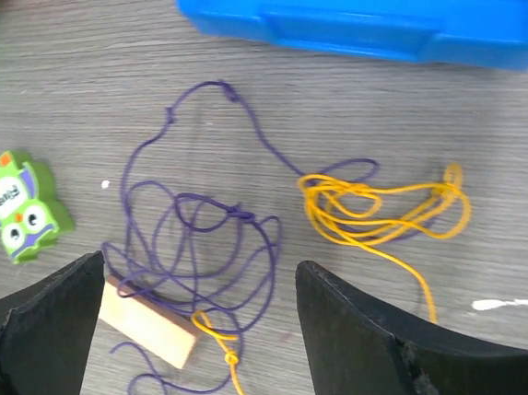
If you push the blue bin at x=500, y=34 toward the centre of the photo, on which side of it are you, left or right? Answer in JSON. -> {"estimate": "right"}
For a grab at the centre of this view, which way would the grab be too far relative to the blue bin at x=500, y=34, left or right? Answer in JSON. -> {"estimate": "left"}
